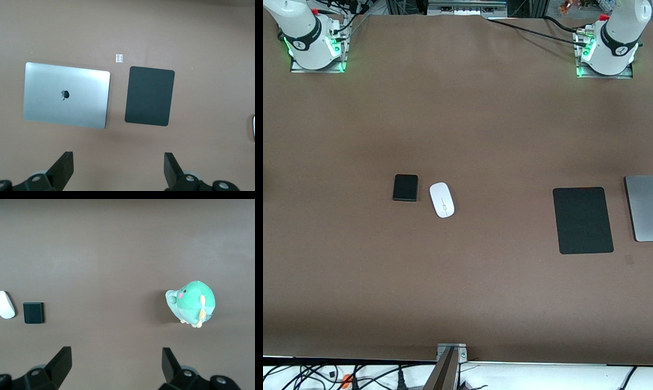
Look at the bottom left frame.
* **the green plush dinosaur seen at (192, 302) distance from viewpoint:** 41.6 centimeters
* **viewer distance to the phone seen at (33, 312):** 60.6 centimeters
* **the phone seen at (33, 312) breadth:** 7.8 centimeters
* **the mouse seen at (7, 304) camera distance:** 60.6 centimeters
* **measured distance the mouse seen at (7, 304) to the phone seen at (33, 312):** 11.3 centimeters
